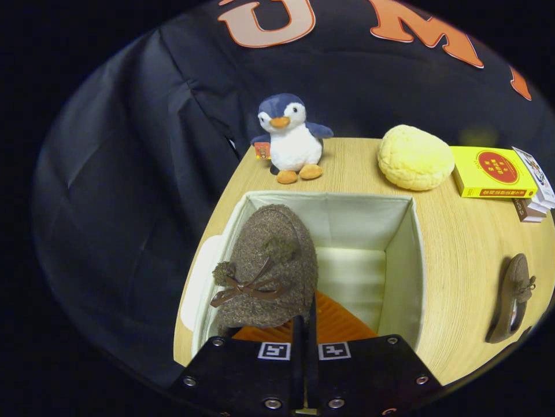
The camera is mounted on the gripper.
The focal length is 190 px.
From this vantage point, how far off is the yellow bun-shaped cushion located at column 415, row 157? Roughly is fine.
From the viewpoint of this photo, the yellow bun-shaped cushion located at column 415, row 157 is 276 millimetres away.
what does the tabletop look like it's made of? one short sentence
The tabletop looks like light-coloured wood.
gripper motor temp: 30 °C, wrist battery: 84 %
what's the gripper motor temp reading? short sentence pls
The gripper motor temperature is 30 °C.
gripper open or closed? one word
Closed
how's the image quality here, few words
Fisheye view, dark edges, slightly soft
